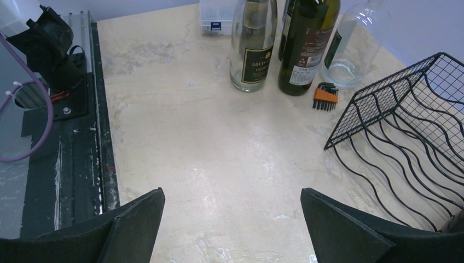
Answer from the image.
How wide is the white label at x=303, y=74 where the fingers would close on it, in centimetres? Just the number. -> 4.8
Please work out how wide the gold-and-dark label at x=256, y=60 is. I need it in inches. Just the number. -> 2.1
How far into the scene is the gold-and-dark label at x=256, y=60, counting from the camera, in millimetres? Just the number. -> 445
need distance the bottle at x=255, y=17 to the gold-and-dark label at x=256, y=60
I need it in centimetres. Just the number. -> 7.9
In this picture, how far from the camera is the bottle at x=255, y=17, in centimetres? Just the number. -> 38.6
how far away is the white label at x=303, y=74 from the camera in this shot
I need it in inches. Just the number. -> 18.3
